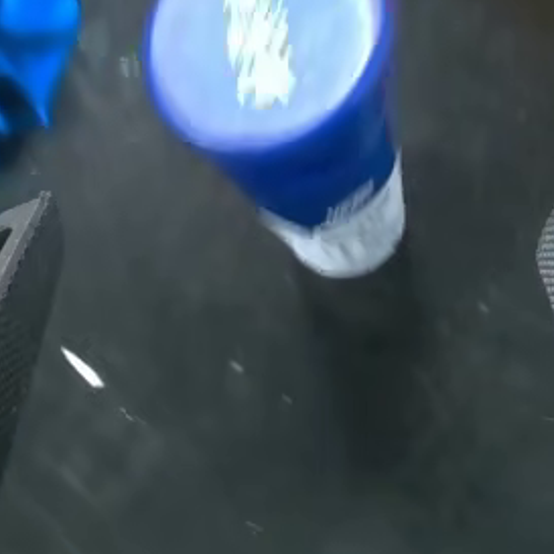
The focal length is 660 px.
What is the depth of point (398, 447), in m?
0.270
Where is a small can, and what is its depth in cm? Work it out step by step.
Location: (270, 17)
Edge pixels: (159, 105), (384, 88)
Span in pixels = √((384 − 159)² + (105 − 88)²) = 226 px
Physical span ≈ 4.3 cm
Distance from the camera = focal length × physical span / span in pixels = 660 × 4.3 / 226 = 12.6 cm
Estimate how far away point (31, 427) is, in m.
0.311
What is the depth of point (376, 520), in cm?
26.8
